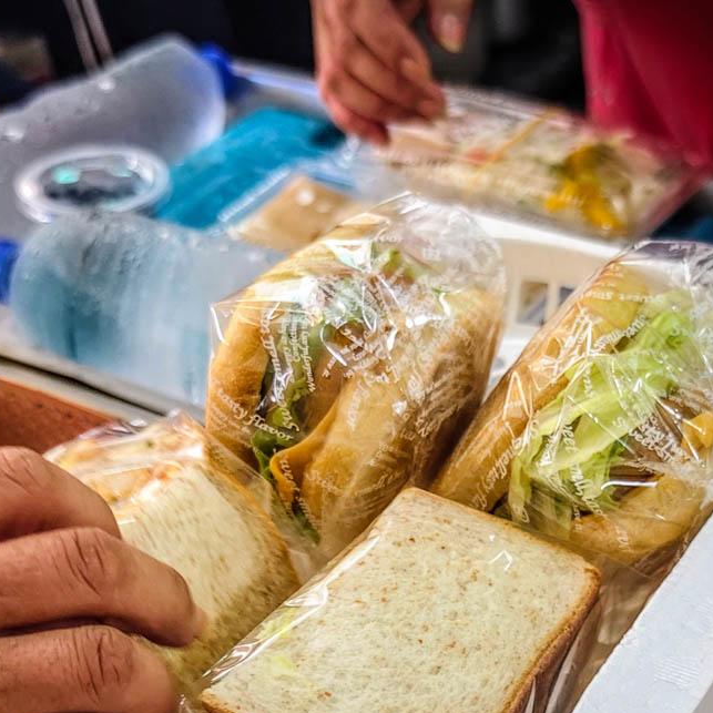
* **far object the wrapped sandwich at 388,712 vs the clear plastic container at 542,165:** clear plastic container
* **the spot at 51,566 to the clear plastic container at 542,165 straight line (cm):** 53.1
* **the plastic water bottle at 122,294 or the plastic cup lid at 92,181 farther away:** plastic cup lid
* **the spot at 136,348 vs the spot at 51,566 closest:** spot at 51,566
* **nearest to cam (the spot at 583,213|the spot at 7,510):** spot at 7,510
